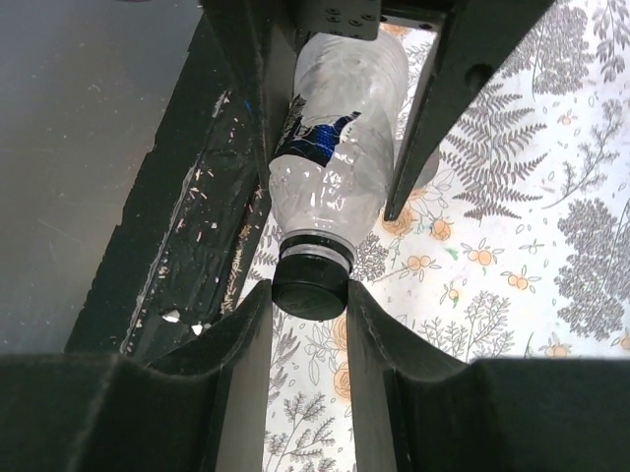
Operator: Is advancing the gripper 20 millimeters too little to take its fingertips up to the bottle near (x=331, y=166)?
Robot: Yes
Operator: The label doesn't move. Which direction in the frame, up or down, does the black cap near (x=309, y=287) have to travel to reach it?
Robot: Up
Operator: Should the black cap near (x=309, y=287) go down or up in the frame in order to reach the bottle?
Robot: Up
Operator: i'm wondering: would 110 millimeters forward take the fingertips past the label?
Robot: Yes
